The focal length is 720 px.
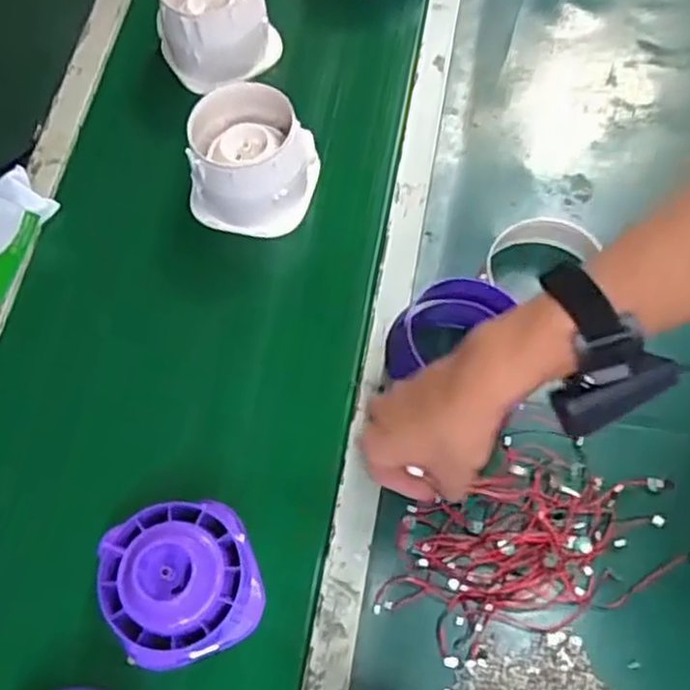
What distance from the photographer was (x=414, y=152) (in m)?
0.83

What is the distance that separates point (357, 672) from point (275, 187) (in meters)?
0.49

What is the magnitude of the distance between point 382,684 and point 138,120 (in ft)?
2.60

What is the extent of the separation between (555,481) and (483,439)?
261 millimetres

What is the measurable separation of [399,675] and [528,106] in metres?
0.64

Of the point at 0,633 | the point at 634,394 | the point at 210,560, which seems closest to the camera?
the point at 634,394

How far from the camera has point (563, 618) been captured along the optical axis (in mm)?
608

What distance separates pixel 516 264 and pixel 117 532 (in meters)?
0.49

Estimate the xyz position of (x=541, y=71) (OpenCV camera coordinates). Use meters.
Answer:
(0.231, -0.321, 0.891)

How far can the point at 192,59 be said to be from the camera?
889 millimetres

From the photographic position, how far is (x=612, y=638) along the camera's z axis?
60.6cm

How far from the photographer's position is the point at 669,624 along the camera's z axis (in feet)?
2.00

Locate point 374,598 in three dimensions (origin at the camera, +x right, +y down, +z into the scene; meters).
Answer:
(0.026, 0.225, 0.626)

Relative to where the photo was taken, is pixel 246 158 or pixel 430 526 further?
pixel 246 158

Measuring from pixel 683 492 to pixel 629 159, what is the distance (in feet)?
1.27

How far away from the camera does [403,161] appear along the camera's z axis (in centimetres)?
82.9

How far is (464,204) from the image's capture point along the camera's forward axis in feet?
2.65

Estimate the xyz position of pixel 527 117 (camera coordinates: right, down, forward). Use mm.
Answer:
(207, -259, 859)

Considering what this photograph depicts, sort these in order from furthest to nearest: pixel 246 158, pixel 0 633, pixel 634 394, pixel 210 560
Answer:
1. pixel 246 158
2. pixel 0 633
3. pixel 210 560
4. pixel 634 394

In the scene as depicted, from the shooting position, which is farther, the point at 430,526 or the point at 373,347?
the point at 373,347

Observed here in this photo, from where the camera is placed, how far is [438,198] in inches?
32.00

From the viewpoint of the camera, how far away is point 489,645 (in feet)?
1.99

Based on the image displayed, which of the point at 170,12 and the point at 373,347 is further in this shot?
the point at 170,12
